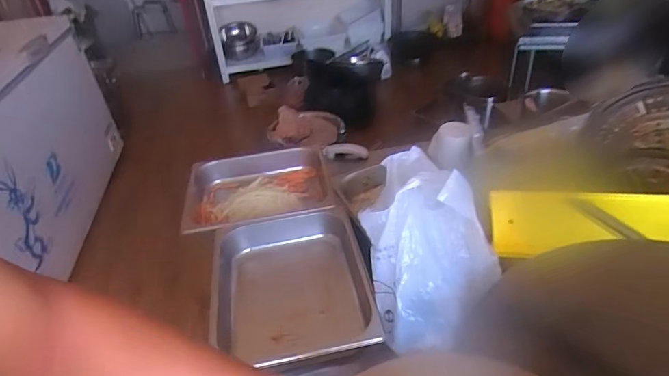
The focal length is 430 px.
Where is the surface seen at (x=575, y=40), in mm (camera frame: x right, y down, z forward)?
(1183, -723, 2110)

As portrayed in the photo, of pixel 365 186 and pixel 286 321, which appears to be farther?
pixel 365 186

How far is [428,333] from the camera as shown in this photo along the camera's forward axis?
2.051ft

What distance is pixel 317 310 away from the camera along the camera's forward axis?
0.750m

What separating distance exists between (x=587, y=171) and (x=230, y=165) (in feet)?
2.500

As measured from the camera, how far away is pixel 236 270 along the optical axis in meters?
0.830

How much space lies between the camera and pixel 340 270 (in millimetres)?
816

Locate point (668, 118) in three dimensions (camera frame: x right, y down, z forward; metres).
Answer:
(0.504, -0.105, 0.649)

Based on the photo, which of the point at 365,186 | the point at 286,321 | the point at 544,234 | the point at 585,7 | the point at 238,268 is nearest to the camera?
the point at 544,234

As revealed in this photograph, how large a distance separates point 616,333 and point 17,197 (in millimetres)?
1790

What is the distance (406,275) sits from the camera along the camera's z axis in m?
0.605

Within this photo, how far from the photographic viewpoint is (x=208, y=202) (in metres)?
1.013

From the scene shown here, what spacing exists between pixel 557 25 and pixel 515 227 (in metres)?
1.602

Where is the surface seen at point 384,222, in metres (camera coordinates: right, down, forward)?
(0.071, 0.050, 0.618)

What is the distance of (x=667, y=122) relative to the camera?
0.651m

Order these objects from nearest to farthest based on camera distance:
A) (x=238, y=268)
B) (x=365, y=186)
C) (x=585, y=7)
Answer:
(x=238, y=268)
(x=365, y=186)
(x=585, y=7)

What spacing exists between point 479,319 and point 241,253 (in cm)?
46.9

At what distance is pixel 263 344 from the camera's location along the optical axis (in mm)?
711

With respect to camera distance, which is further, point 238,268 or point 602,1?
point 602,1

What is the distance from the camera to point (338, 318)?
2.396ft

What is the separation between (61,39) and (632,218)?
8.136ft

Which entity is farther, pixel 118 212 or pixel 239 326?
pixel 118 212

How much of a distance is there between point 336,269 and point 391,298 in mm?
190
